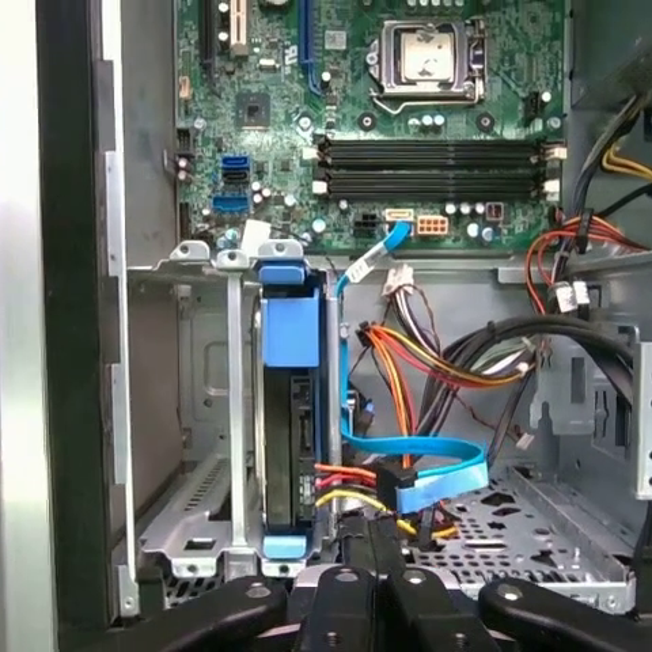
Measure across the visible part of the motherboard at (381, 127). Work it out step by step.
Physical span ≈ 24.8 cm
Opposite edges: (178, 127), (563, 127)
Apparent span = 563 − 178 = 385 px
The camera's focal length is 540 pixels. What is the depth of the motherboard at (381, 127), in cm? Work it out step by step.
Distance = focal length × physical span / apparent span = 540 × 24.8 / 385 = 34.8 cm
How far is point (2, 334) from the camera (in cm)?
37.1
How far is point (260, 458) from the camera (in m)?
0.219
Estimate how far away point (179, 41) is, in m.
0.344
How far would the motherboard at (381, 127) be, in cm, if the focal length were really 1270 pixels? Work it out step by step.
Distance = focal length × physical span / apparent span = 1270 × 24.8 / 385 = 81.8 cm
